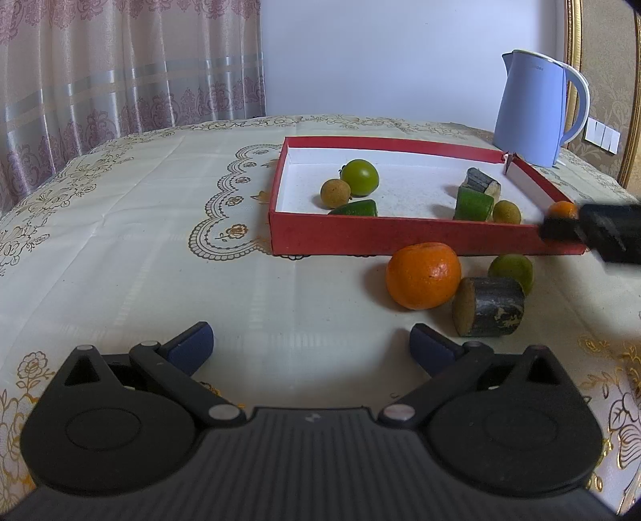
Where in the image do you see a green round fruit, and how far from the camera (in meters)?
[359, 177], 0.265 meters

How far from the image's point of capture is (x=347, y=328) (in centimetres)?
16.1

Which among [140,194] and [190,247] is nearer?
[190,247]

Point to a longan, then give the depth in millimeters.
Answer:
(335, 193), 248 millimeters

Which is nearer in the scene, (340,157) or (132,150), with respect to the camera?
(340,157)

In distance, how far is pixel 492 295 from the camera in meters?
0.138

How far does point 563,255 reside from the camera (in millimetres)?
217

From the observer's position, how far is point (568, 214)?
0.206 metres

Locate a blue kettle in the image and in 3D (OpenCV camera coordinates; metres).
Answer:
(533, 108), at (0.428, -0.282, 0.411)

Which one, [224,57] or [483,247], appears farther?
[224,57]

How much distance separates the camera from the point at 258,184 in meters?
0.313

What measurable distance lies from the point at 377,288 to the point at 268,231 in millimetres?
101

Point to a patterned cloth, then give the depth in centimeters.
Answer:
[160,225], 24.8 centimeters

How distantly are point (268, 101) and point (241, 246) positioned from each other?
122.9 centimetres

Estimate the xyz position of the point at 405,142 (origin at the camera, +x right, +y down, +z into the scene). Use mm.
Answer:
(115, -140, 342)

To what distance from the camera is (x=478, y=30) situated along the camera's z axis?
0.741 metres

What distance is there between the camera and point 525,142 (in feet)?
1.474

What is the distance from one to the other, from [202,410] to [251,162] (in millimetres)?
351

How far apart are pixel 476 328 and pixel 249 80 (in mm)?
1352

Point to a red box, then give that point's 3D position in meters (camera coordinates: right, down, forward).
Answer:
(401, 237), at (0.061, -0.012, 0.200)

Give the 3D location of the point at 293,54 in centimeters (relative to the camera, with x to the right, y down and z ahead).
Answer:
(-8.5, -84.6, 106.1)

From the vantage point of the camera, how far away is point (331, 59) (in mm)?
1028
